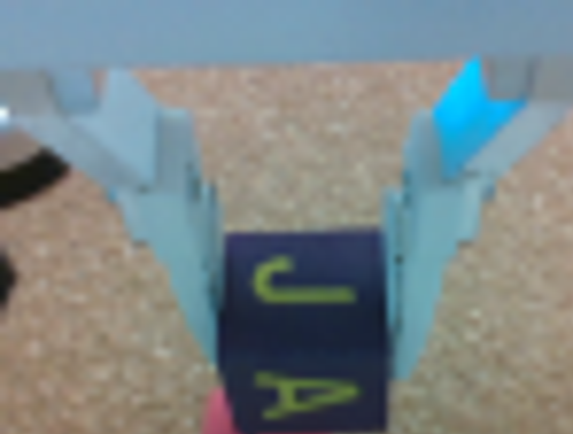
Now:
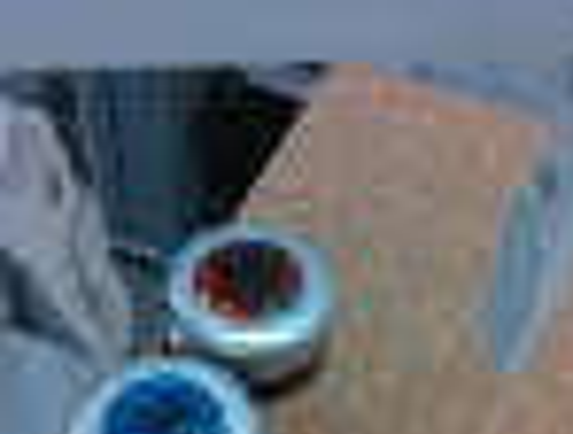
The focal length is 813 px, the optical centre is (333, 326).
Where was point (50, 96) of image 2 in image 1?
out of view
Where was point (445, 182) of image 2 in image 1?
out of view
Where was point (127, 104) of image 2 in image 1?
out of view
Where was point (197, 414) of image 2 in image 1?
out of view
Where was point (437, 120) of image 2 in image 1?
out of view
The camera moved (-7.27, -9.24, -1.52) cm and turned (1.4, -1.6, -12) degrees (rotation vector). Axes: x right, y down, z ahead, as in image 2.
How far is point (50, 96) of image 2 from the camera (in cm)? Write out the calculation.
Same point in image 1: out of view, so can't triangulate
Estimated depth ≈ 172.1 cm
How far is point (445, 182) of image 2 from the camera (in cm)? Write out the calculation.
Same point in image 1: out of view, so can't triangulate
Estimated depth ≈ 42.1 cm
